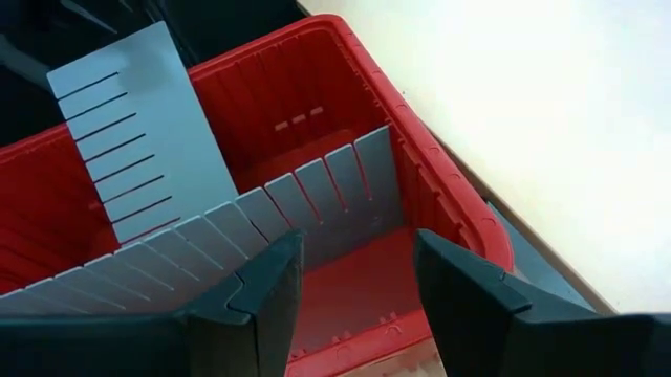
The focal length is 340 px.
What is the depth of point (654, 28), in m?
0.553
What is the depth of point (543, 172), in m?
0.446
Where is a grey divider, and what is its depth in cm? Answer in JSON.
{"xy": [138, 126], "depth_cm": 45.9}
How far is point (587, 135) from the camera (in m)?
0.464
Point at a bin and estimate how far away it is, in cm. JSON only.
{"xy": [297, 93], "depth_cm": 54.6}
